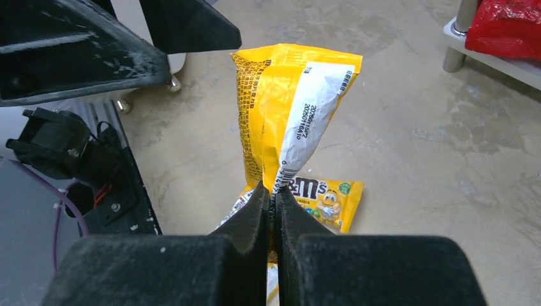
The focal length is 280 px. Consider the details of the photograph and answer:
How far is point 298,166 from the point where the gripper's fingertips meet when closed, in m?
0.031

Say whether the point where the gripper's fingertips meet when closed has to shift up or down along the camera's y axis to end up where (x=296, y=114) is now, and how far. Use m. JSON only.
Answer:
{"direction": "up", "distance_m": 0.034}

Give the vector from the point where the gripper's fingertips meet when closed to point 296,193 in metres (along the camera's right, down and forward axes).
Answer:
(0.029, 0.030, 0.204)

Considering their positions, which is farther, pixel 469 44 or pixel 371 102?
pixel 371 102

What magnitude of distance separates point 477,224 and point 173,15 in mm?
351

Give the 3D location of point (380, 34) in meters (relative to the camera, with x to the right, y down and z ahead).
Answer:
(0.168, -0.197, 0.440)

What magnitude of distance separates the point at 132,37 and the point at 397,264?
13.0 cm

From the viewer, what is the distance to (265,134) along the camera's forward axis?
0.124m

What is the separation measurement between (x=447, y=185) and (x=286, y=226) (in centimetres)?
30.4

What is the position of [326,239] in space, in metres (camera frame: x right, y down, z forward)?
(0.006, 0.010, 0.035)

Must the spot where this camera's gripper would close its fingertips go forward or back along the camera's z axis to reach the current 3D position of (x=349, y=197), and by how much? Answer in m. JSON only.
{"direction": "forward", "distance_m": 0.183}

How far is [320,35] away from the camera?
48.1 centimetres

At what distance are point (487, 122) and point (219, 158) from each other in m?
0.365

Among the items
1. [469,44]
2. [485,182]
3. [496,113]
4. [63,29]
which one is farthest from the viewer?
[496,113]

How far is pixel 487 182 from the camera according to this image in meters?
0.305

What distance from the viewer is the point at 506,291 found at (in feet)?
0.859

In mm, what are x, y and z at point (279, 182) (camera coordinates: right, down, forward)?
(2, 11, 123)

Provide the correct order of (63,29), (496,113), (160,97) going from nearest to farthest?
(63,29) < (496,113) < (160,97)

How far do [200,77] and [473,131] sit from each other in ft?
1.489

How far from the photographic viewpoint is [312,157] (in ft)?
1.271

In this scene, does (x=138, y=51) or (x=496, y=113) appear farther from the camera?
(x=496, y=113)

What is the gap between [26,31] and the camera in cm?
12.1

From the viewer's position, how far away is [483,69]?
0.361m

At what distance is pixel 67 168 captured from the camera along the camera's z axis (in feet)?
1.288

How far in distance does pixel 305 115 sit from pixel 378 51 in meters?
0.370

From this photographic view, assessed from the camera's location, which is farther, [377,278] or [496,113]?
[496,113]

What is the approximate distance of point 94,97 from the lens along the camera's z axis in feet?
1.892
